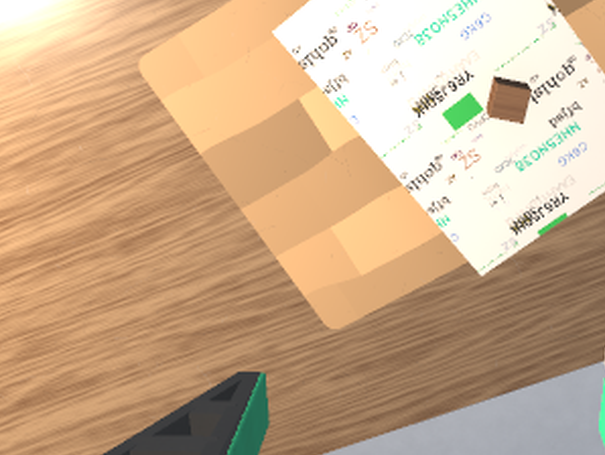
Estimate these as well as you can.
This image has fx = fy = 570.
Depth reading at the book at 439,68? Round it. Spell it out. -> Thirty-seven centimetres.
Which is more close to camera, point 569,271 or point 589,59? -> Point 589,59.
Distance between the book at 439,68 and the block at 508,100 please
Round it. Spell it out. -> Five centimetres.
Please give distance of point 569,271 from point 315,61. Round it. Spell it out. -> Twenty-seven centimetres.
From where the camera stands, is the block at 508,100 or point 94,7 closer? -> The block at 508,100.
